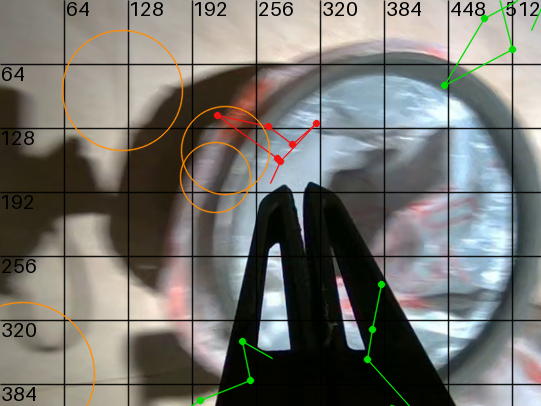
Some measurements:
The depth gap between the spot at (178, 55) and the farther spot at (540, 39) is 12.6 centimetres.
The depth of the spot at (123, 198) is 55.4 centimetres.
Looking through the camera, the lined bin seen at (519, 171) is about 37.3 centimetres away.
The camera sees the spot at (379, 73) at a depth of 33.5 centimetres.
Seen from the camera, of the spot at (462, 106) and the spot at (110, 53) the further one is the spot at (110, 53).
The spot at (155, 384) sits 58.0 centimetres from the camera.
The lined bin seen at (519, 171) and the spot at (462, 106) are 6.9 centimetres apart.
